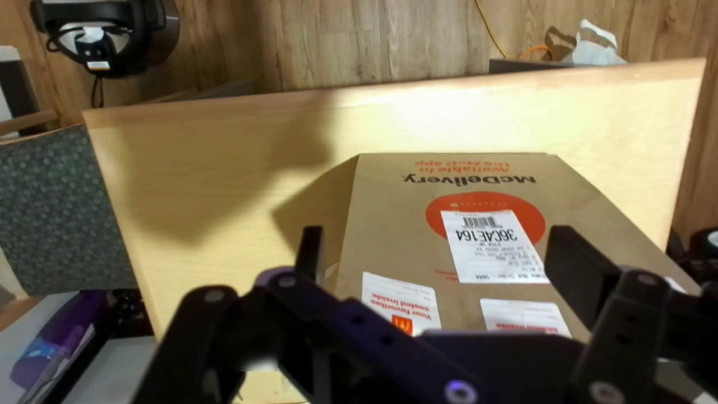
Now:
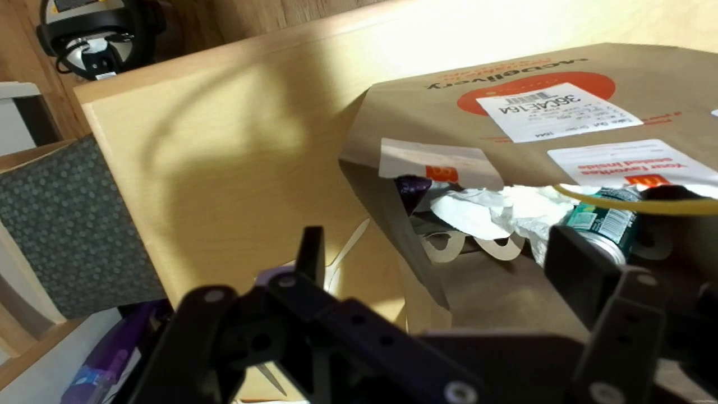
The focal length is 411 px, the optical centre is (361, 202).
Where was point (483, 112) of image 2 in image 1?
[443, 232]
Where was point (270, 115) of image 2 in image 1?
[264, 164]
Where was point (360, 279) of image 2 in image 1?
hidden
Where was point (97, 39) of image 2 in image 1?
[94, 27]
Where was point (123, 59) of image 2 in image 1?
[118, 51]
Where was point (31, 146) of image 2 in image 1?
[7, 116]
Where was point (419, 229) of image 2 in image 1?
hidden
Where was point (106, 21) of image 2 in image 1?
[106, 13]
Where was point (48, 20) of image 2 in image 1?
[45, 1]
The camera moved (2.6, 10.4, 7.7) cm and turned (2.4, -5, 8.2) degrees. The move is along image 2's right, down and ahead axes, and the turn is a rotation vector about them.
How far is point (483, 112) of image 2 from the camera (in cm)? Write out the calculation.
Same point in image 1: (443, 232)
Lens distortion: small
With the camera's turn undone = (443, 232) rotated by (-2.4, 5, -8.2) degrees = (486, 235)
Parallax in y = 235 − 112 = 123 px
Pixels from centre = 235 − 202 = 33 px
Depth = (focal length × move down − pixels from centre × move ahead) / parallax = (411 × 10.4 − 33 × 7.7) / 123 = (4274.4 − 254.1) / 123 = 4020.3 / 123 = 32.7 cm
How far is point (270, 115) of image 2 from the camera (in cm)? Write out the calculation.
Same point in image 1: (264, 164)
Lens distortion: small
With the camera's turn undone = (264, 164) rotated by (-2.4, 5, -8.2) degrees = (298, 193)
Parallax in y = 193 − 115 = 78 px
Pixels from centre = 193 − 202 = -9 px
Depth = (focal length × move down − pixels from centre × move ahead) / parallax = (411 × 10.4 − (-9) × 7.7) / 78 = (4274.4 − (-69.3)) / 78 = 4343.7 / 78 = 55.7 cm
